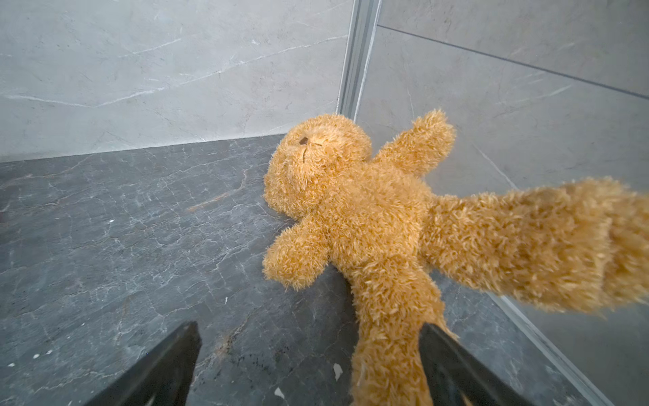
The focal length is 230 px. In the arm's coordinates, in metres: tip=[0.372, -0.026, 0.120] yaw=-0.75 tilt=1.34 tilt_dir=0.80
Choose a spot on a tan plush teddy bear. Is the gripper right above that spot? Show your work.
Tan plush teddy bear: at (553, 247)
Spot straight below the gripper: (299, 403)
Error right in the picture ≈ 0.131 m
Error up in the picture ≈ 0.041 m
Picture right, in the arm's axes = (cos(yaw), sin(yaw)) = (cos(-0.75), sin(-0.75)) = (0.732, -0.682)
Picture up, in the arm's axes = (-sin(yaw), cos(yaw)) = (0.682, 0.732)
Move = error right × picture right + error up × picture up = 0.131 × (0.732, -0.682) + 0.041 × (0.682, 0.732) = (0.124, -0.059) m
Goal = tip + move = (0.372, -0.026) + (0.124, -0.059) = (0.496, -0.085) m
Length of the move = √(0.124² + (-0.059)²) = 0.137 m
Lined up (within 0.02 m)? 0.137 ≥ 0.02, so no
